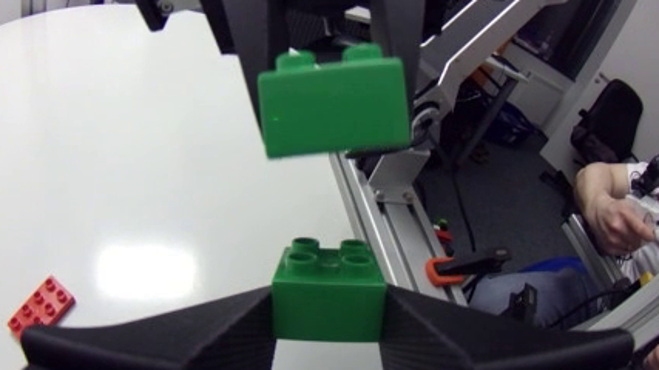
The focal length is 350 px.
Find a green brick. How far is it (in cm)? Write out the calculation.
Location: (329, 284)
Edges: (272, 288), (384, 292)
Size in pixels = sqrt((384 - 272)**2 + (292 - 288)**2) = 112 px
Real size ~ 3.1 cm
Depth = focal length * real size / size in pixels = 350 * 3.1 / 112 = 9.7 cm
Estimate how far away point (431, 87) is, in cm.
32.1
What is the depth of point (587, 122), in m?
2.039
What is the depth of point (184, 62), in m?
0.532
